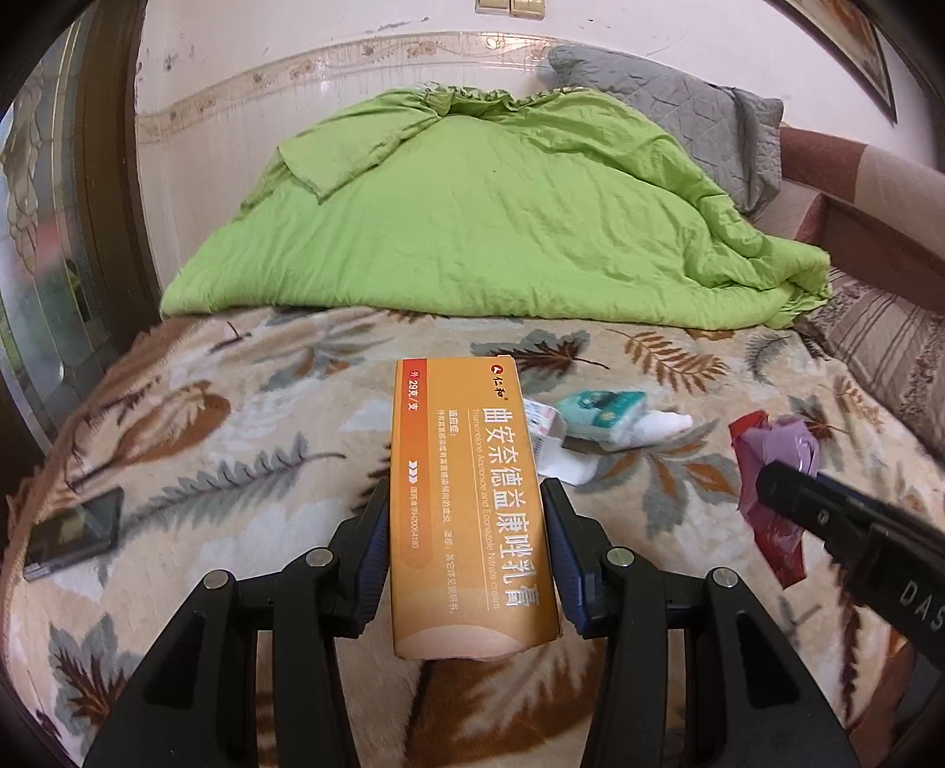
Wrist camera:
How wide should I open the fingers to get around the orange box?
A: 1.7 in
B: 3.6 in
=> A: 1.7 in
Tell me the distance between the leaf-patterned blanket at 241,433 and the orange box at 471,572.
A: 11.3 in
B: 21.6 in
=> A: 11.3 in
